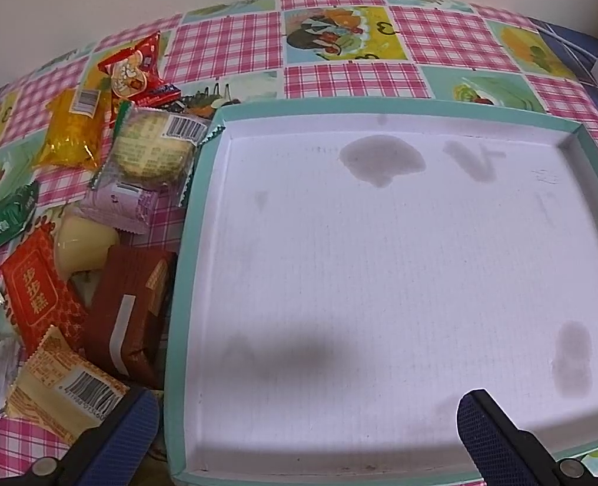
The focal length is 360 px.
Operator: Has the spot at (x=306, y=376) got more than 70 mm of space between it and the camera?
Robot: yes
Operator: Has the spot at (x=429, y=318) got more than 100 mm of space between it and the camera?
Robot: yes
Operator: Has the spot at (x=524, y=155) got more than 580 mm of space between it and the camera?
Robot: no
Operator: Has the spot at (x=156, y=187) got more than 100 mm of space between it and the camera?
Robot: yes
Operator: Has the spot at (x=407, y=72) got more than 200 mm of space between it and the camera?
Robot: yes
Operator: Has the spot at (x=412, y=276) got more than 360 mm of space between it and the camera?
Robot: no
